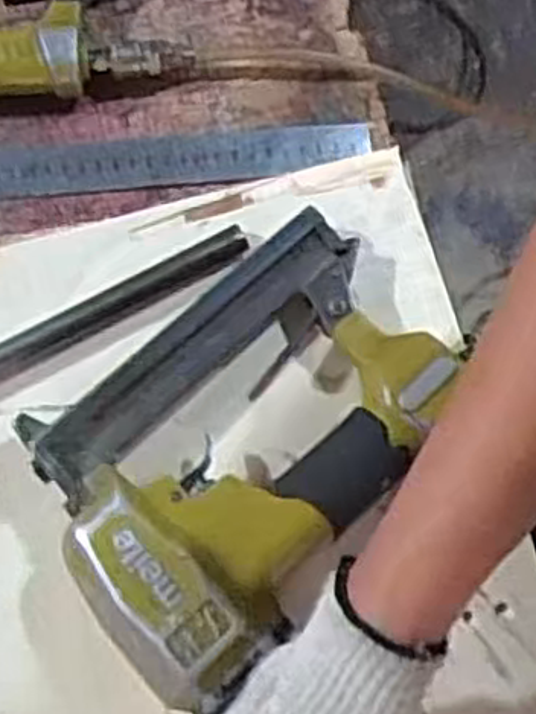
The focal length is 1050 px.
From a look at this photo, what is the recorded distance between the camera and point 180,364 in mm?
510

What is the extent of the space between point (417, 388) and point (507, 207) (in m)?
0.922

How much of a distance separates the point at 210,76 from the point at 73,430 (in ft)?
0.751

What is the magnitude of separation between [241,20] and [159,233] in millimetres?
154

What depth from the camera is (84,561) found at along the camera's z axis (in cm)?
46.9

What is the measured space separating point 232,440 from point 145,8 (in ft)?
0.874

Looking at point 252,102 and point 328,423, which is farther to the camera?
point 252,102

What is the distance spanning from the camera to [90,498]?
47.8cm

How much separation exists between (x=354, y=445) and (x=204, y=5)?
0.287 m

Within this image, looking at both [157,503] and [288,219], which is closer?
[157,503]

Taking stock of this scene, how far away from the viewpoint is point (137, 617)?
452mm

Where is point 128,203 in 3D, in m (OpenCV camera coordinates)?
(-0.079, -0.087, 0.582)

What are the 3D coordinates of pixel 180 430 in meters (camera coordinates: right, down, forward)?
(-0.044, 0.036, 0.530)

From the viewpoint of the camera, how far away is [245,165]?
0.586 metres

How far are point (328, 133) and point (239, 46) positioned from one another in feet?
0.242

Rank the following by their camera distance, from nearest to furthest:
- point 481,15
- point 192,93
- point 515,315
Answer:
point 515,315
point 192,93
point 481,15

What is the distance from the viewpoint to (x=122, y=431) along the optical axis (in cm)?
50.1

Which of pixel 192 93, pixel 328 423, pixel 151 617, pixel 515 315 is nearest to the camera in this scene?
pixel 515 315

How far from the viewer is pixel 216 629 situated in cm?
45.1

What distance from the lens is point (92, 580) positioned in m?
0.470

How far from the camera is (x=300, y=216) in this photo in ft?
1.728

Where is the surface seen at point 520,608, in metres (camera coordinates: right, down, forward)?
(0.118, 0.117, 0.514)

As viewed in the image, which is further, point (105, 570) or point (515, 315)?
point (105, 570)
